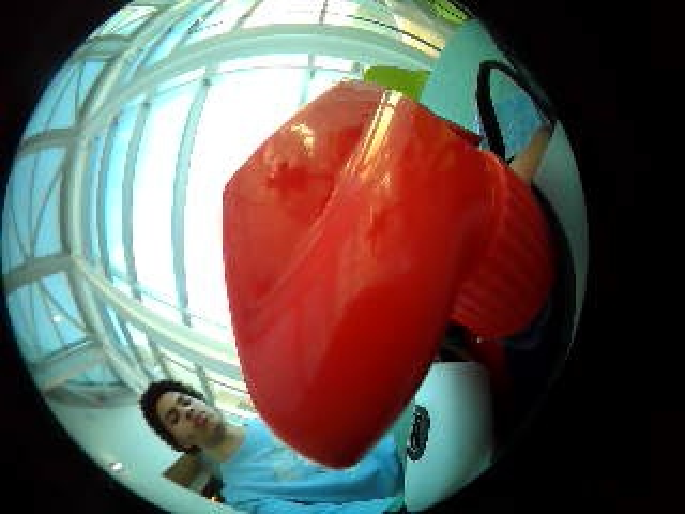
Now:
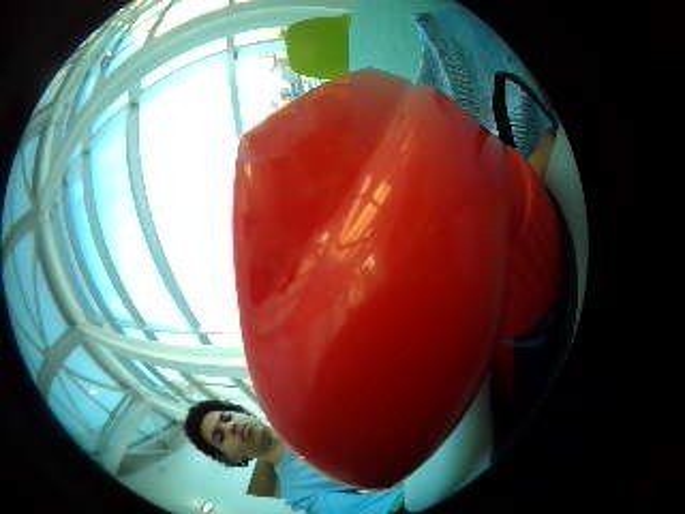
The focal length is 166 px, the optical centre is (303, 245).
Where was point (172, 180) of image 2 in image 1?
[218, 165]
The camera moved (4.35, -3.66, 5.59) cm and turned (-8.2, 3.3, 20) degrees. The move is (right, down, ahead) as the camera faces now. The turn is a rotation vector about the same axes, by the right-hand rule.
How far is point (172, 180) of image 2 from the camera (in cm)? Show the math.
Match in image 1: (218, 165)
Lens distortion: too large to triangulate
Depth ≈ 135.7 cm
